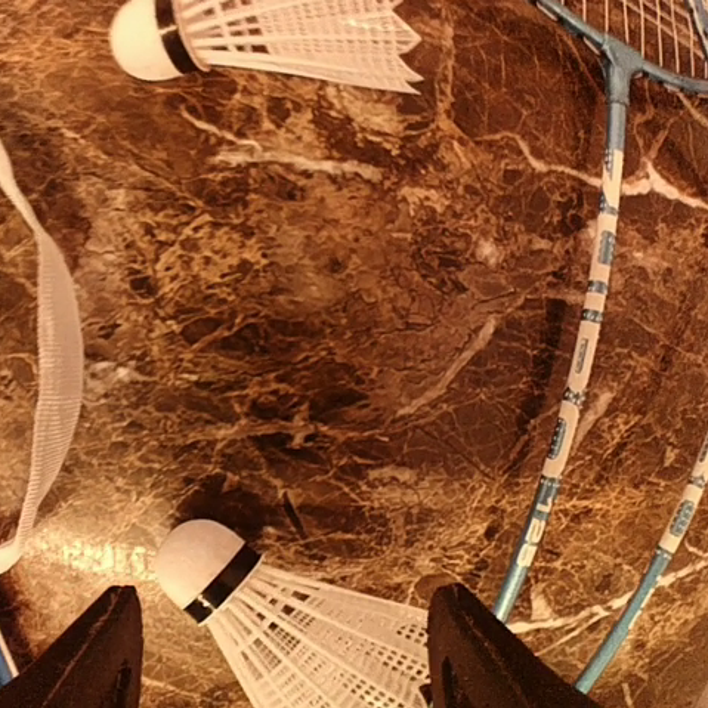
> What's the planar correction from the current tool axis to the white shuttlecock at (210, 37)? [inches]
left 0.8, then up 4.4
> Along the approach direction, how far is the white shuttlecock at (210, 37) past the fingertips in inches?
2.8
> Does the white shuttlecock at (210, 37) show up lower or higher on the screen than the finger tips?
higher
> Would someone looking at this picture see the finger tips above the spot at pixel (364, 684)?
yes
